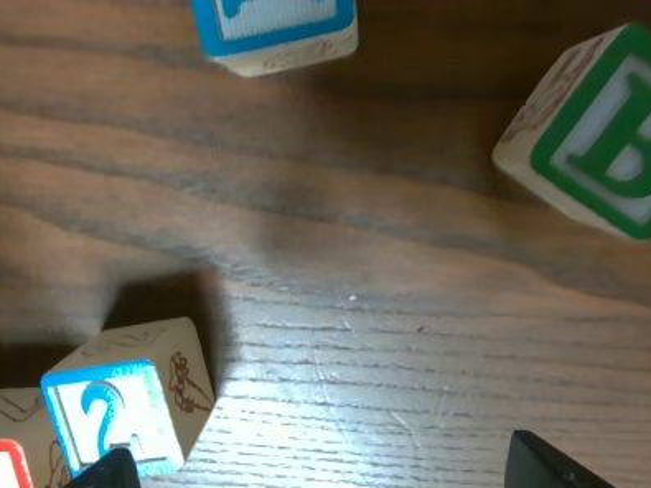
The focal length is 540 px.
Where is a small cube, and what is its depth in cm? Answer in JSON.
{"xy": [129, 396], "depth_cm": 12.3}
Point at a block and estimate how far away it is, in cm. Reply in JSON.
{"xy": [628, 126], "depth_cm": 9.7}
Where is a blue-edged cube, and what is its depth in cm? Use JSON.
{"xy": [266, 35], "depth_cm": 9.9}
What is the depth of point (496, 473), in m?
0.15
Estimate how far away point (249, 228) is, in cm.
14.0
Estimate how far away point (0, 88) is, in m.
0.14
